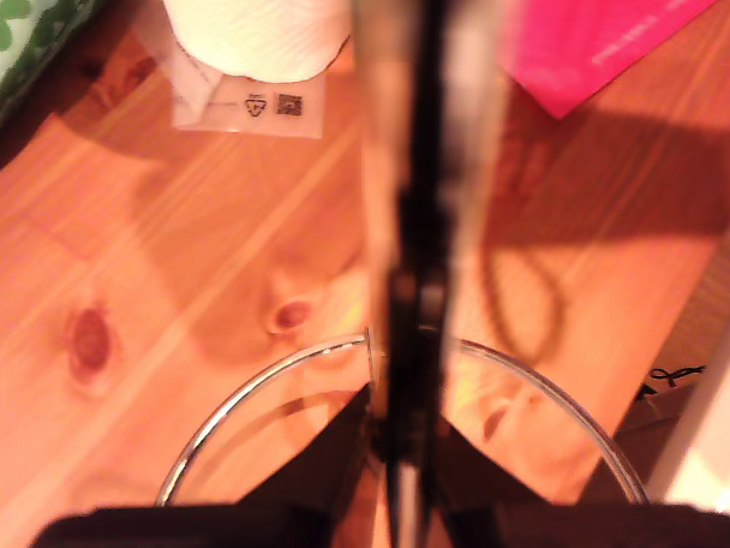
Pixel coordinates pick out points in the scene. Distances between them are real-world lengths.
Any idea how far pixel (31, 33) is from pixel (233, 156)? Reply in plain English.
It's about 9.5 cm.
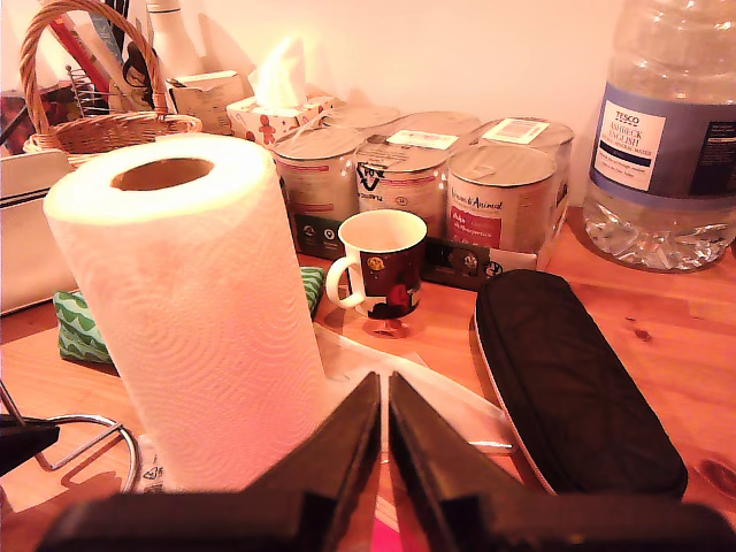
Any idea how far pixel (608, 29) is from pixel (130, 508)? Reply in plain English.
It's about 64.5 cm.
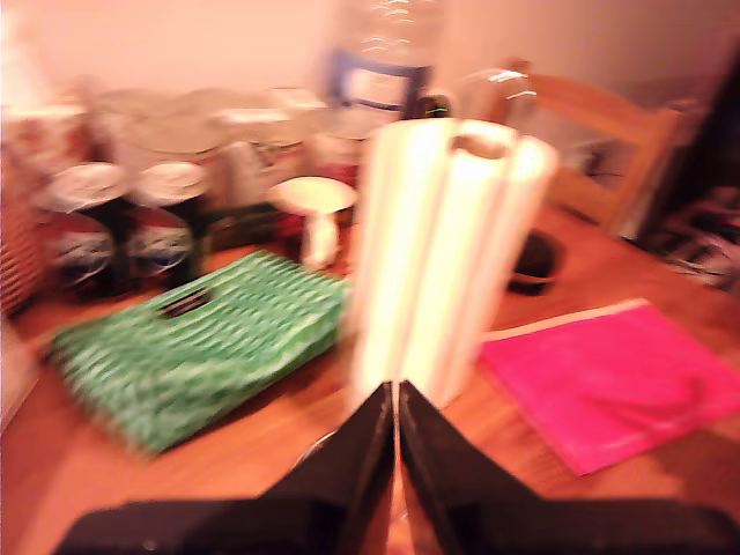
Any idea how far pixel (152, 476) is from pixel (485, 340)? Reply in plain English.
It's about 31.8 cm.
